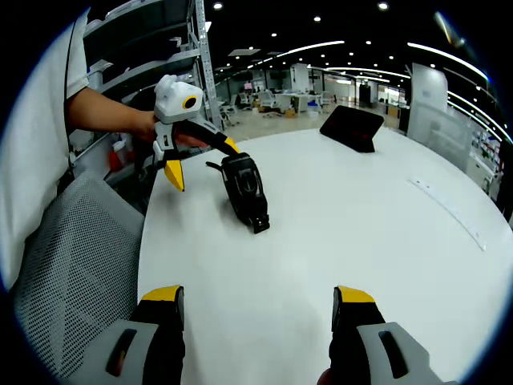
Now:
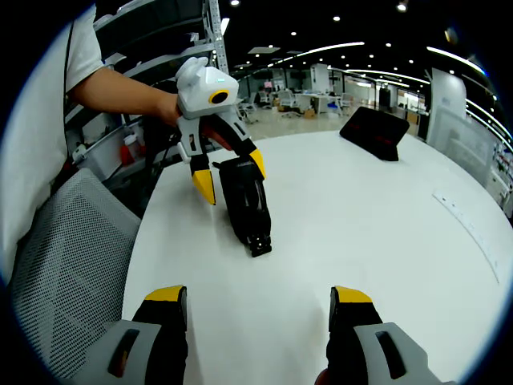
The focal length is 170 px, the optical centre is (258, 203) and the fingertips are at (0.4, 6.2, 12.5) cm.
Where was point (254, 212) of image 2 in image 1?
[253, 196]
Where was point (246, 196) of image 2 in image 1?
[248, 183]
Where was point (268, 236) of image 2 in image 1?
[266, 215]
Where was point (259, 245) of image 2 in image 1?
[259, 222]
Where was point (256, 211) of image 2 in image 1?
[255, 195]
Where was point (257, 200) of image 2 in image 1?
[256, 187]
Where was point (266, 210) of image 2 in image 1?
[263, 195]
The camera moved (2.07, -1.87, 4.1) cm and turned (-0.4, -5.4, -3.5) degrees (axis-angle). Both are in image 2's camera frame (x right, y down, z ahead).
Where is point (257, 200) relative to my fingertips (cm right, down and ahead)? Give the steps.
Same point in image 1: (256, 187)
Lens distortion: small
With the camera's turn undone = (256, 187) rotated by (0.4, 5.4, 3.5) degrees = (273, 186)
Parallax in x = 273 − 257 = 16 px
Pixels from centre = 273 − 258 = 15 px
Depth = (focal length × move right − pixels from centre × move ahead) / parallax = (170 × 2.07 − 15 × 4.1) / 16 = (351.9 − 61.5) / 16 = 290.4 / 16 = 18.1 cm
Right of the camera = (x − centre x) × depth / focal length = (257 − 258) × 18.1 / 170 = -0.1 cm
Down from the camera = (y − centre y) × depth / focal length = (200 − 203) × 18.1 / 170 = -0.3 cm
From the fingertips = (right, down, depth) − fingertips = (-0.1, -0.3, 18.1) − (0.4, 6.2, 12.5) = (-0.5, -6.5, 5.6) cm
Would the fingertips close on that exact spot? no
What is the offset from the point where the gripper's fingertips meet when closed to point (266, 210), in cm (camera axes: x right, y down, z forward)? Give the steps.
Same point in image 1: (263, 195)
Lens distortion: small
With the camera's turn undone = (263, 195) rotated by (0.4, 5.4, 3.5) degrees = (280, 195)
Parallax in y = 195 − 210 = -15 px
Pixels from centre = 195 − 203 = -8 px
Depth = (focal length × move down − pixels from centre × move ahead) / parallax = (170 × (-1.87) − (-8) × 4.1) / (-15) = (-317.9 − (-32.8)) / (-15) = -285.1 / (-15) = 19.0 cm
Right of the camera = (x − centre x) × depth / focal length = (266 − 258) × 19.0 / 170 = 0.9 cm
Down from the camera = (y − centre y) × depth / focal length = (210 − 203) × 19.0 / 170 = 0.8 cm
From the fingertips = (right, down, depth) − fingertips = (0.9, 0.8, 19.0) − (0.4, 6.2, 12.5) = (0.5, -5.4, 6.5) cm
Would the fingertips close on that exact spot? no
